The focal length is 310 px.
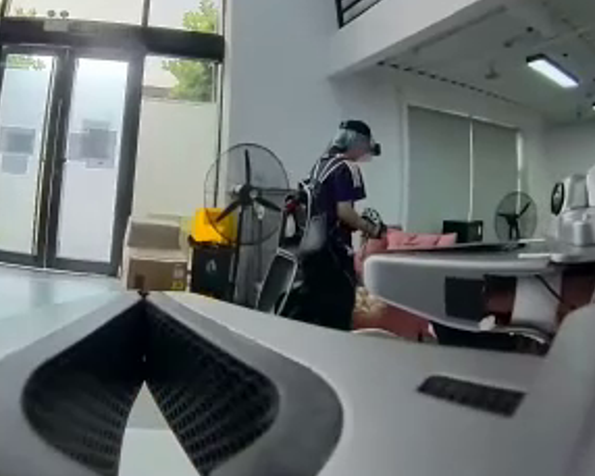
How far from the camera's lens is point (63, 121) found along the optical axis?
2354 mm

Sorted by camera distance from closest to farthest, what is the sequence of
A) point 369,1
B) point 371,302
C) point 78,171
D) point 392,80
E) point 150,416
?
point 150,416 < point 371,302 < point 78,171 < point 369,1 < point 392,80

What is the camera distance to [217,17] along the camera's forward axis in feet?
9.743

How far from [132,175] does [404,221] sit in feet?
10.780

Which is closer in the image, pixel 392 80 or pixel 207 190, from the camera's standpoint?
pixel 207 190

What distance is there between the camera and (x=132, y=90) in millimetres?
2644

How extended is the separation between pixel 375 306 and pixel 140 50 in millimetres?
3075

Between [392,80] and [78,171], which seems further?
[392,80]

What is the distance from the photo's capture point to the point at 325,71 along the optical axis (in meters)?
3.395

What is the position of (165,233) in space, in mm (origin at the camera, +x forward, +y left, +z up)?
(2701, 1144, -4)

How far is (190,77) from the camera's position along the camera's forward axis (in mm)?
2966

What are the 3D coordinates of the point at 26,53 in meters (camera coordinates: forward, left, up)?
(1.961, 2.639, 1.810)

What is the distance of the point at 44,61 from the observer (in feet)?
6.889

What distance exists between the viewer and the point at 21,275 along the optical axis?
2.311 m

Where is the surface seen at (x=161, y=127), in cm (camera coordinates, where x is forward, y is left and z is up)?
(290.5, 134.8, 111.1)

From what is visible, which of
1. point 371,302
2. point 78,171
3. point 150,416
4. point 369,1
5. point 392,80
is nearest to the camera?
point 150,416

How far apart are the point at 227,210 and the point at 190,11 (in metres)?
2.415

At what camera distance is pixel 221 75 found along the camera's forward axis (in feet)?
10.092

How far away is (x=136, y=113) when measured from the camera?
271.9cm

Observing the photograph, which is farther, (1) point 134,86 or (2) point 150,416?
(1) point 134,86

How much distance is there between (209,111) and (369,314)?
2.485 metres

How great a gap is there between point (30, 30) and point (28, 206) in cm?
196.4

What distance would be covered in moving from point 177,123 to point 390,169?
2561 mm
